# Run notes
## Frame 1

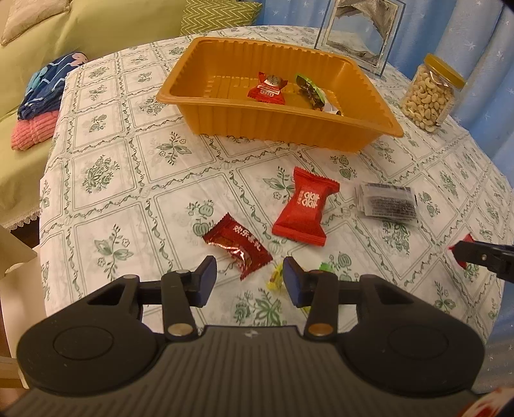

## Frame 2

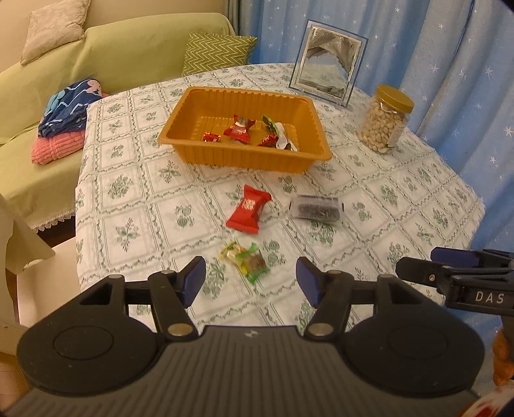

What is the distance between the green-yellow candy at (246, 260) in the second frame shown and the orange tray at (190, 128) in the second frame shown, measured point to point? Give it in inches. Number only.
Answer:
12
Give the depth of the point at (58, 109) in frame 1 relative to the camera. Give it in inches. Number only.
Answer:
26
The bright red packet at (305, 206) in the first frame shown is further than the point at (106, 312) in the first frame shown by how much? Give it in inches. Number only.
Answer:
6
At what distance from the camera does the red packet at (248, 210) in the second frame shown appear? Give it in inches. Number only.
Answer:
13
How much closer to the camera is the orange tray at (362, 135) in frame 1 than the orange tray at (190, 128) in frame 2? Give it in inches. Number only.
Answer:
8
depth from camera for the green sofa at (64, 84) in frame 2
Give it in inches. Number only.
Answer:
37
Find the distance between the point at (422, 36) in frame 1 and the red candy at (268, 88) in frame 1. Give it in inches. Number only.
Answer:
26
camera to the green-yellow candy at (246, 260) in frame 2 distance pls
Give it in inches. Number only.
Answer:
11
